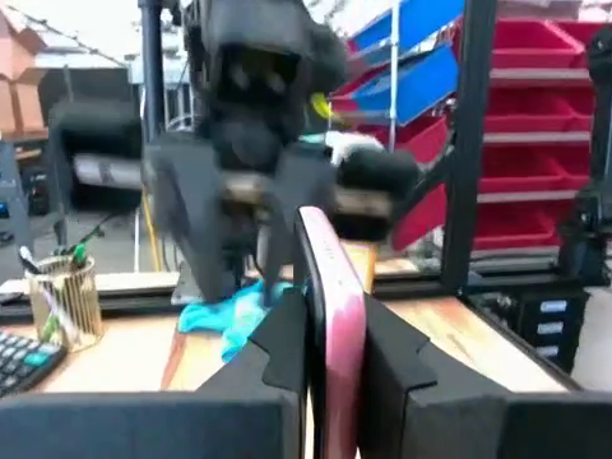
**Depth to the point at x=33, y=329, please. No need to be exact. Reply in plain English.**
The distance between the camera and the point at x=33, y=329 comes out to 586 mm.

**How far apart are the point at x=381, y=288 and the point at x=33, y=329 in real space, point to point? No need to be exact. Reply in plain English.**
The distance of the point at x=381, y=288 from the point at x=33, y=329 is about 543 mm.

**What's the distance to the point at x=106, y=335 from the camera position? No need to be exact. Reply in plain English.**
The point at x=106, y=335 appears at a camera distance of 584 mm.

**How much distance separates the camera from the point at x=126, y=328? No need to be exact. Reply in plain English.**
The point at x=126, y=328 lies at roughly 607 mm from the camera.

